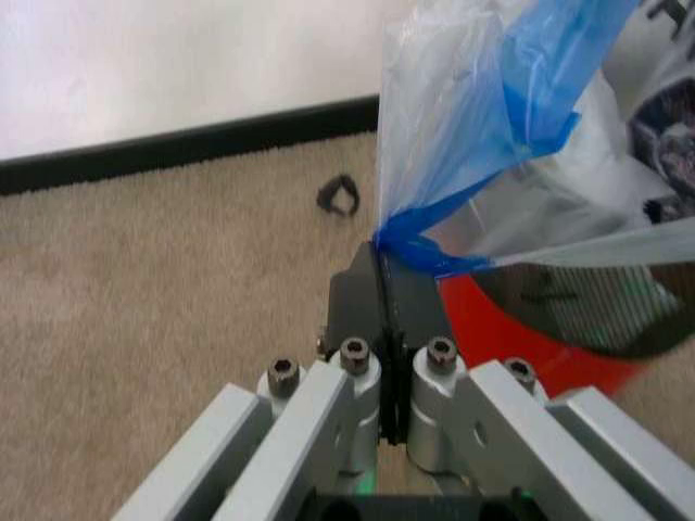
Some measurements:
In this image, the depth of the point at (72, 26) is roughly 44.3 cm.
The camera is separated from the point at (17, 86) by 48.2 cm.
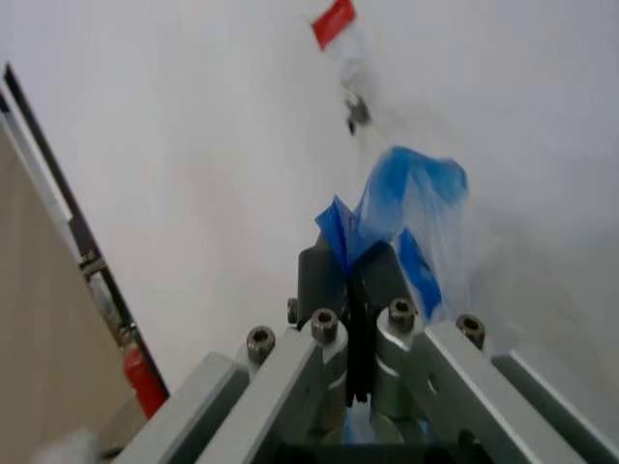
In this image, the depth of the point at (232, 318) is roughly 61.7 cm.
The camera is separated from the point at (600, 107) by 25.5 cm.
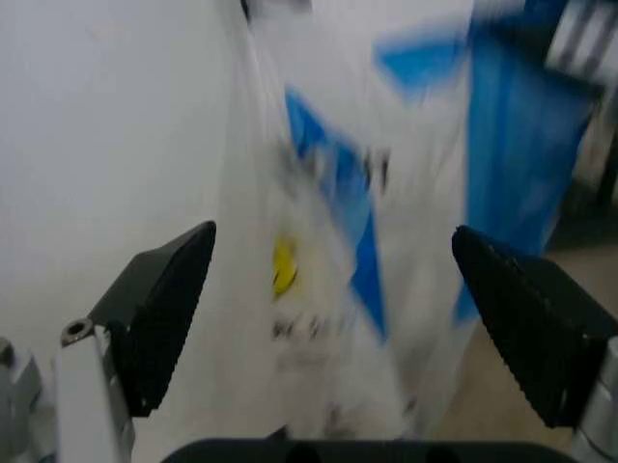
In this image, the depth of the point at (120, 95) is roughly 27.9 cm.
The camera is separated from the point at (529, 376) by 9.0 cm.
